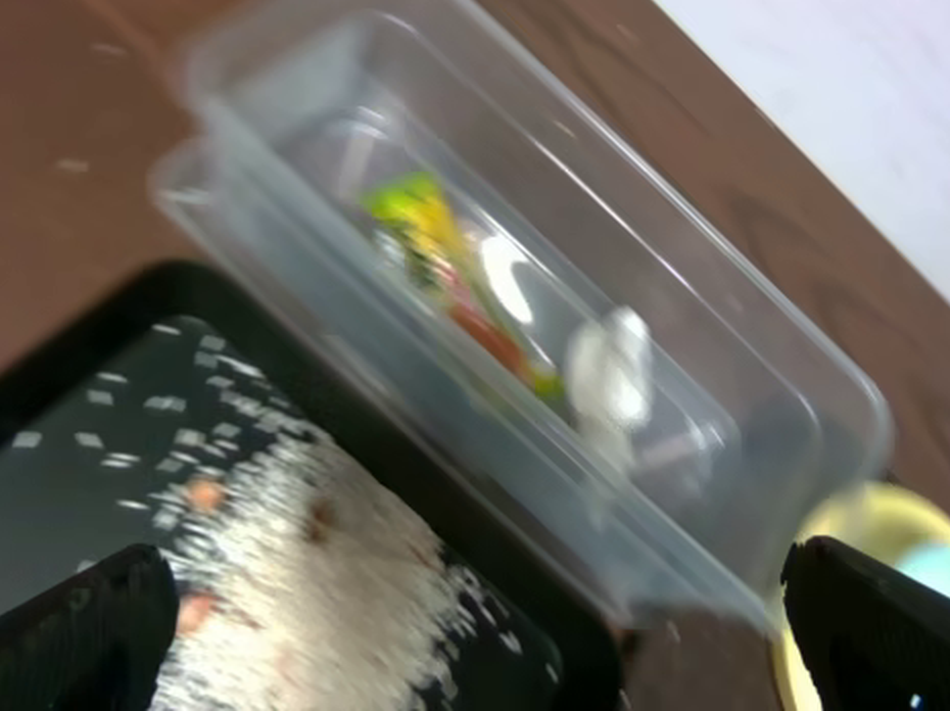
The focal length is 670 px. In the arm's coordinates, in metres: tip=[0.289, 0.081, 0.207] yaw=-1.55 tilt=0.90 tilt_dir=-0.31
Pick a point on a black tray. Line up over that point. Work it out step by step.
Black tray: pixel (176, 289)
Going straight down, the gripper lands at: (277, 603)
Error right in the image ~ -0.062 m
Error up in the image ~ 0.132 m
Image right, in the arm's axes = (cos(yaw), sin(yaw)) = (cos(-1.55), sin(-1.55)) = (0.021, -1.000)
Image up, in the arm's axes = (-sin(yaw), cos(yaw)) = (1.000, 0.021)
Move = error right * image right + error up * image up = -0.062 * (0.021, -1.000) + 0.132 * (1.000, 0.021) = (0.131, 0.065) m
New position = tip + move = (0.289, 0.081) + (0.131, 0.065) = (0.420, 0.146) m
Length of the move = sqrt(0.131**2 + 0.065**2) = 0.146 m
Lined up before the move (within 0.02 m)? 0.146 >= 0.02, so no
